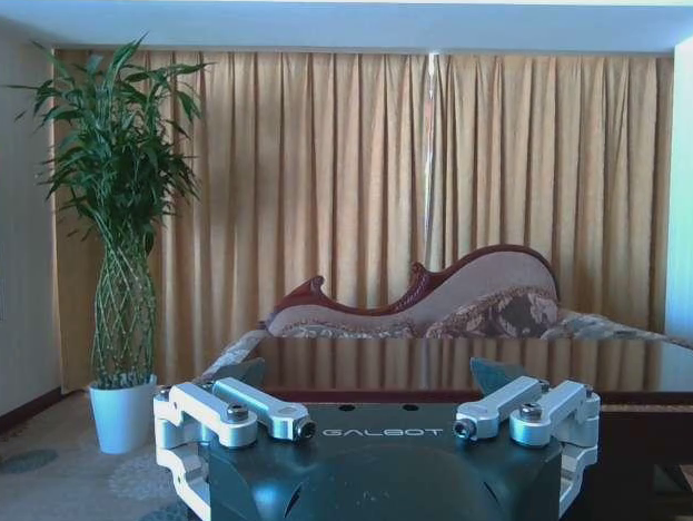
**Need depth of point (344, 82) from the camera. I need it in feet. Just the number.**
9.7

**distance camera point (81, 244)
I need it in feet. Just the number.**
9.6

**Does point (365, 344) or point (413, 247) sit farther from the camera?**
point (413, 247)

**Need the farther of point (194, 262) and point (384, 312) from the camera.**
point (194, 262)

**please estimate depth for point (424, 70)
I need it in feet. Just the number.**
9.7

**So how far is point (413, 247) from point (424, 70) (feet)? Just the number.**
3.9

